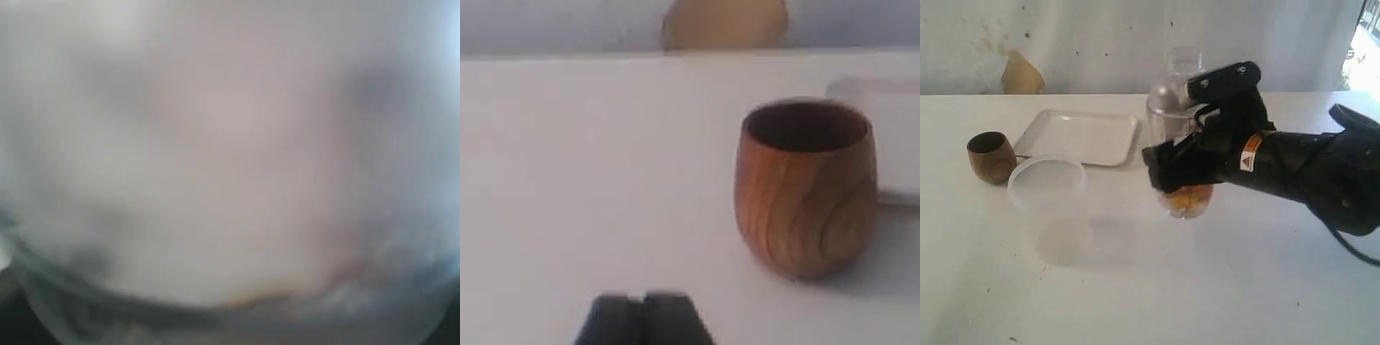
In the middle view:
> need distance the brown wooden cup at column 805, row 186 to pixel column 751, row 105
222 millimeters
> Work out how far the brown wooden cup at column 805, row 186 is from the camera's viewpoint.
405 millimeters
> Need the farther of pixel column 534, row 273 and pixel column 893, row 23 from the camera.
Pixel column 893, row 23
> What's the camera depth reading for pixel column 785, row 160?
403 millimeters
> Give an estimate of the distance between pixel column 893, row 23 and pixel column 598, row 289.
427 millimeters
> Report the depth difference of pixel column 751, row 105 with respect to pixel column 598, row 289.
220 millimeters
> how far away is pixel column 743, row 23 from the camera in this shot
708 millimeters
